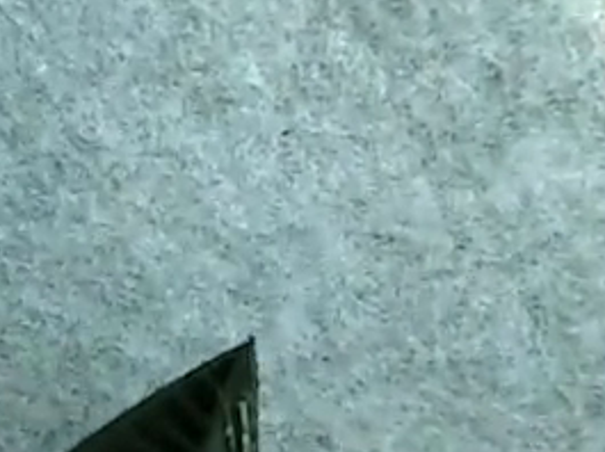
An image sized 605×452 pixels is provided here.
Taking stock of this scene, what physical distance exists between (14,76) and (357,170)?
0.050 metres

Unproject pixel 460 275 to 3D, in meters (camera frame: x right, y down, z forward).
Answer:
(0.024, 0.007, 0.157)

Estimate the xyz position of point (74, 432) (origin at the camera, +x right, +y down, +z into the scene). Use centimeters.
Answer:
(-3.9, 3.5, 17.7)

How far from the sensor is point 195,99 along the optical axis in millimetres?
146

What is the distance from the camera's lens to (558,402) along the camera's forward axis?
166 mm

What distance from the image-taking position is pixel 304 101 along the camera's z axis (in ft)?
0.476

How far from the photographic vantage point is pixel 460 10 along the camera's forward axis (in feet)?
0.452

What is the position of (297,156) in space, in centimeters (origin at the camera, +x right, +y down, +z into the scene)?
(-0.1, -1.0, 14.9)

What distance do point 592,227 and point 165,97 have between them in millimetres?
65

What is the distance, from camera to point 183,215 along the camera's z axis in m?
0.155

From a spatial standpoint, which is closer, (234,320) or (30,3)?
(30,3)

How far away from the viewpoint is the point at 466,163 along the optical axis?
0.485ft

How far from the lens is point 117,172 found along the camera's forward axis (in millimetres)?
152

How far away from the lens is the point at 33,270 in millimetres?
162

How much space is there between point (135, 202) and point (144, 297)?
1.7 cm

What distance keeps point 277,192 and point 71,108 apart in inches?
1.26

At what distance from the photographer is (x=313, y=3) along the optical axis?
0.455 ft

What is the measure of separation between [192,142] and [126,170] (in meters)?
0.011
